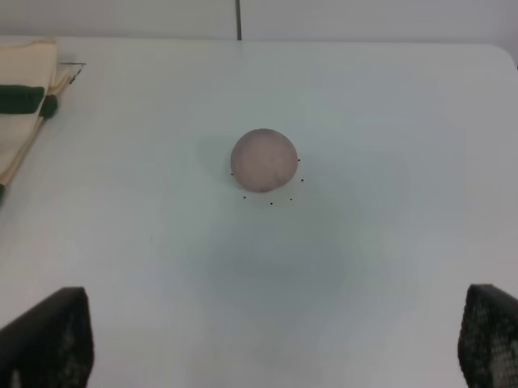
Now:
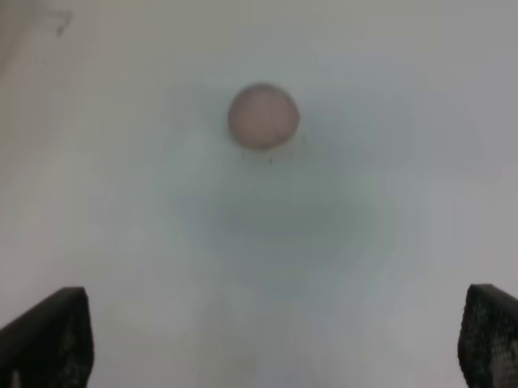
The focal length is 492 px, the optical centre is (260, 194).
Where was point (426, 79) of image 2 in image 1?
[418, 128]
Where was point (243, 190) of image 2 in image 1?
[244, 230]
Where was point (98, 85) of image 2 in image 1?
[108, 133]
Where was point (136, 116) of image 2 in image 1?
[143, 162]
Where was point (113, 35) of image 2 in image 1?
[123, 87]
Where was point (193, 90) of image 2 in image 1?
[198, 137]
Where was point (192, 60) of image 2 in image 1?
[197, 110]
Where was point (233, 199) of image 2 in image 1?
[235, 239]
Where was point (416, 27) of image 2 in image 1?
[407, 81]
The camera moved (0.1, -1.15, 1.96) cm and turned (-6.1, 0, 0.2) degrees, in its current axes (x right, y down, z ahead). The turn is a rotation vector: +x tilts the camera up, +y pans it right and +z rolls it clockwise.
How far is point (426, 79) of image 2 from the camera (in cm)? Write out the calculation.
In image 1: (418, 128)
Lens distortion: small
Corrected for the turn = (418, 128) rotated by (6.1, 0, -0.2) degrees = (421, 73)
Disparity in y = 73 - 79 = -6 px, too small to triangulate
Depth by eye ≈ 56.1 cm
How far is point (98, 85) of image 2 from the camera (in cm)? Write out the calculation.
In image 1: (108, 133)
Lens distortion: small
Corrected for the turn = (108, 133) rotated by (6.1, 0, -0.2) degrees = (105, 79)
Disparity in x = 105 - 98 = 7 px, too small to triangulate
Depth by eye ≈ 55.8 cm
